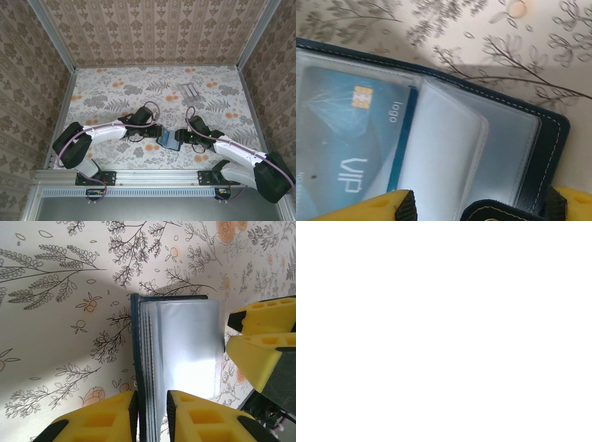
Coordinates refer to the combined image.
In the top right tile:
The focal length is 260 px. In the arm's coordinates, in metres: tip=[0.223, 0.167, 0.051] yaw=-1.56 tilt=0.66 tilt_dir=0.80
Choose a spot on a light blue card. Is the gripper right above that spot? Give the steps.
Light blue card: at (344, 138)
Where the gripper would land: (491, 193)
Gap right in the image ≈ -0.078 m
Gap up in the image ≈ 0.019 m
Image right, in the arm's axes = (cos(yaw), sin(yaw)) = (cos(-1.56), sin(-1.56)) = (0.011, -1.000)
Image up, in the arm's axes = (-sin(yaw), cos(yaw)) = (1.000, 0.011)
Move = gap right × image right + gap up × image up = -0.078 × (0.011, -1.000) + 0.019 × (1.000, 0.011) = (0.018, 0.078) m
Target = tip + move = (0.223, 0.167) + (0.018, 0.078) = (0.241, 0.245) m
Distance to move = √(0.018² + 0.078²) = 0.080 m
Lined up (within 0.02 m)? 0.080 ≥ 0.02, so no
